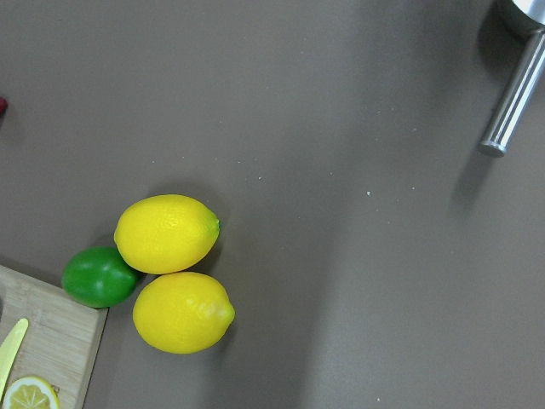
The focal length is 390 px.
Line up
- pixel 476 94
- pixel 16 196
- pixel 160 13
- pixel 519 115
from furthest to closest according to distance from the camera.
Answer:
pixel 16 196
pixel 160 13
pixel 476 94
pixel 519 115

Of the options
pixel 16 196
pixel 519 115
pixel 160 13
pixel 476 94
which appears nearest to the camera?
pixel 519 115

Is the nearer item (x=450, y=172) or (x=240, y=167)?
(x=450, y=172)

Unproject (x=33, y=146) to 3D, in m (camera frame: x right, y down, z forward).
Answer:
(-0.249, -0.059, 0.408)

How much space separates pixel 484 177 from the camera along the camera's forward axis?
325 mm

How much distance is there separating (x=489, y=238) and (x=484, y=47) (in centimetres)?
15.9

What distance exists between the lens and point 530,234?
0.317 meters

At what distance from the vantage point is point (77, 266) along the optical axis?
344 mm

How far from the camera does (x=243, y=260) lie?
36.2 cm

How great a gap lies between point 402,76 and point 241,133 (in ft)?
0.493

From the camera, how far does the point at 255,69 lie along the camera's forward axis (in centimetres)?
36.6

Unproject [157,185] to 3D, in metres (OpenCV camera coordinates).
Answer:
(-0.112, -0.017, 0.381)

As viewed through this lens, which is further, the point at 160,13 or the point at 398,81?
the point at 160,13

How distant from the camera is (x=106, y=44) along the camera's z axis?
39.5 cm

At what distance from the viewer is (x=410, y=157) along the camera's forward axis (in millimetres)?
337

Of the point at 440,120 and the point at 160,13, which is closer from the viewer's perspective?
the point at 440,120

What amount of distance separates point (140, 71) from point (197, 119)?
0.078m

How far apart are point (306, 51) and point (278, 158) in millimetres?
100

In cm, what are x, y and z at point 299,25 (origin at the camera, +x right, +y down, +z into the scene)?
(2.3, -16.2, 35.9)

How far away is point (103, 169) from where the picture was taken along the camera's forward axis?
0.392 meters

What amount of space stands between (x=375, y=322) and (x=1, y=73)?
45.6cm

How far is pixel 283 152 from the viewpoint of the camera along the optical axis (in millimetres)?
359

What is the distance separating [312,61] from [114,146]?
20.9 centimetres
